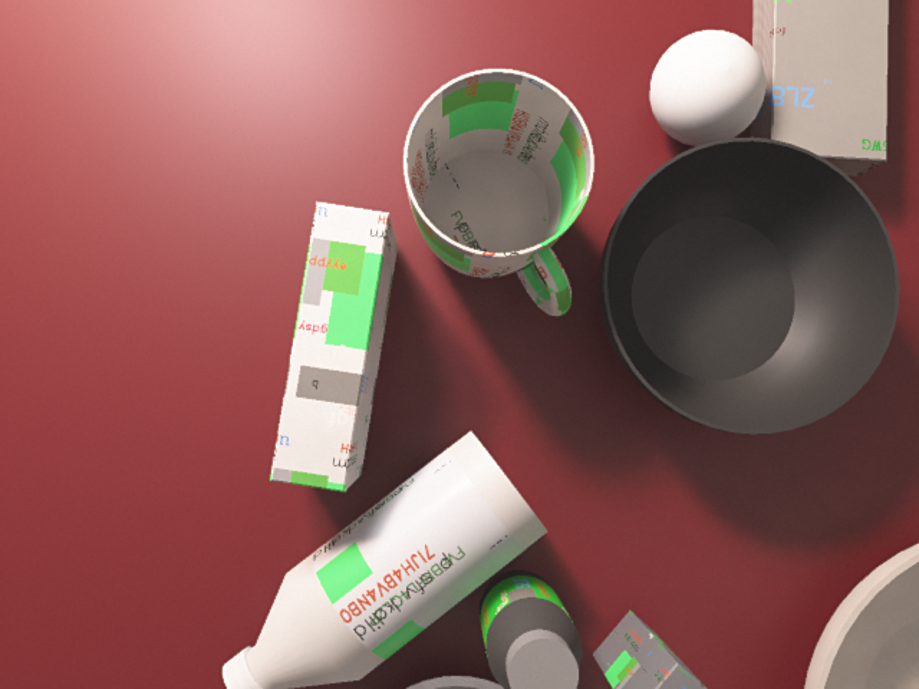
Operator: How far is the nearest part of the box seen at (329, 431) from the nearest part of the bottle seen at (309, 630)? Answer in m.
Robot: 0.016
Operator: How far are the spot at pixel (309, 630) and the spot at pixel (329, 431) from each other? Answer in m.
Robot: 0.096
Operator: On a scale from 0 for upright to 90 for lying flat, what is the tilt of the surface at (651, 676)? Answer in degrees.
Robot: 0
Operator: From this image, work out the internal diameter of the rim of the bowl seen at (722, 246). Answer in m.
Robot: 0.144
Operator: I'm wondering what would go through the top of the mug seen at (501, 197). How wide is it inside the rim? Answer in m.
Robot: 0.082
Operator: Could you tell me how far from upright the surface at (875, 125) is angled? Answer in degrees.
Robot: 90
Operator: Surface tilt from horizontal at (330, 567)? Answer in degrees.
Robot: 46
